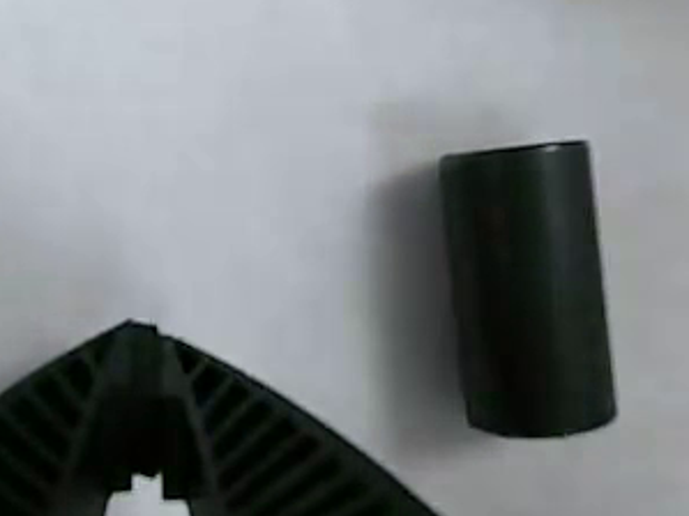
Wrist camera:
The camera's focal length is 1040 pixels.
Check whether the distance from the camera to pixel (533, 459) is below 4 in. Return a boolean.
false
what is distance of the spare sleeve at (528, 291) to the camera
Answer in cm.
Close to 12.9 cm.
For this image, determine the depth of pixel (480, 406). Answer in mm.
Roughly 133 mm from the viewpoint.
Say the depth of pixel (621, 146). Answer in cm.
I'd estimate 14.6 cm.
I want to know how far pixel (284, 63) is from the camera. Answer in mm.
The camera is 136 mm from pixel (284, 63).
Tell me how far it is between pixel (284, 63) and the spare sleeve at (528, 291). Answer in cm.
Roughly 4.2 cm.
